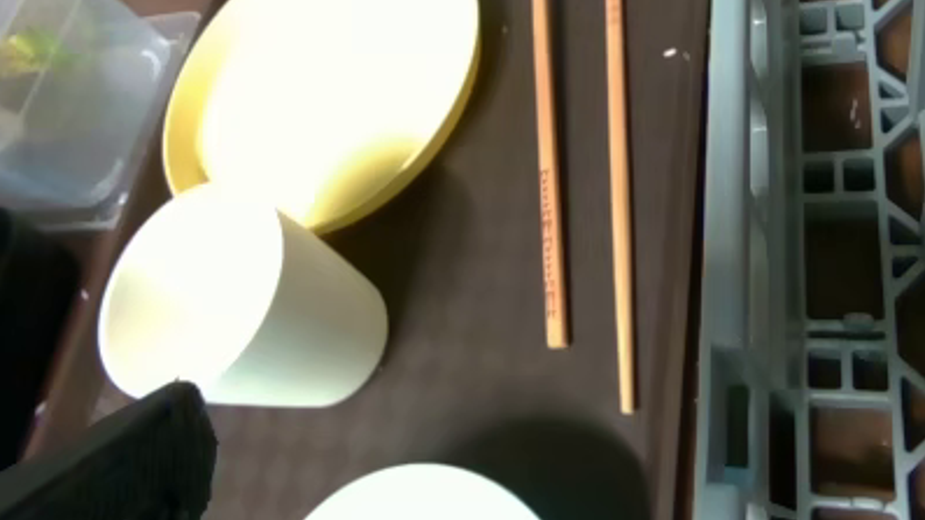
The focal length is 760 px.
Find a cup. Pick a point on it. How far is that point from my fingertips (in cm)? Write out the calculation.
Where the fingertips would meet: at (566, 448), depth ≈ 9.5 cm
Cup: at (241, 313), depth ≈ 25.0 cm
Forward = object depth − fingertip depth = 25.0 − 9.5 = 15.5 cm
Right of the fingertips ≈ -10.8 cm
Down from the fingertips ≈ 1.3 cm
Straight-line distance = √(forward² + right² + down²) = √(15.5² + (-10.8)² + 1.3²) = 18.9 cm
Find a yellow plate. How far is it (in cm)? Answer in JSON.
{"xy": [325, 82], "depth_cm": 39.5}
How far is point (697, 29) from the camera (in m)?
0.33
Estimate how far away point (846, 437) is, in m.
0.23
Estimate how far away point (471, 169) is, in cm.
33.8
